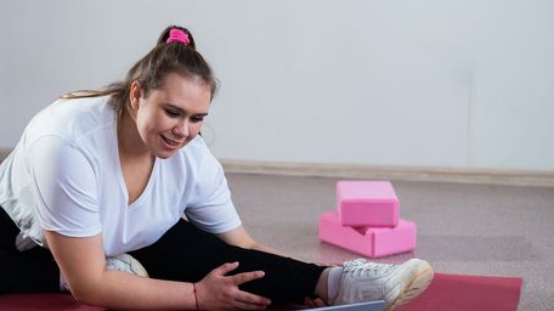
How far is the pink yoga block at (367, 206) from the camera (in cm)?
271.3
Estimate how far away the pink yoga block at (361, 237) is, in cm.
273.0
